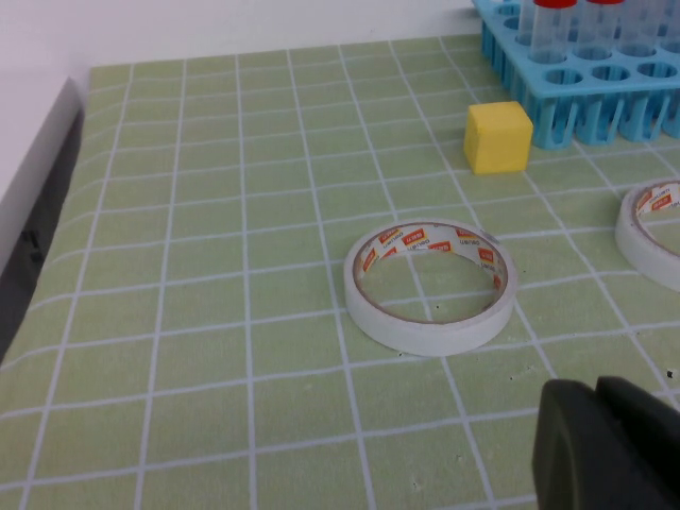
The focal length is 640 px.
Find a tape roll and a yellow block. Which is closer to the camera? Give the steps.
Tape roll: at (414, 337), depth ≈ 34.6 cm
Yellow block: at (499, 130), depth ≈ 47.1 cm
Depths: 34.6 < 47.1
Closer to the camera: tape roll
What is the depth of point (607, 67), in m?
0.49
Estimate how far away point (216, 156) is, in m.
0.53
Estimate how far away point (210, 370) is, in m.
0.35
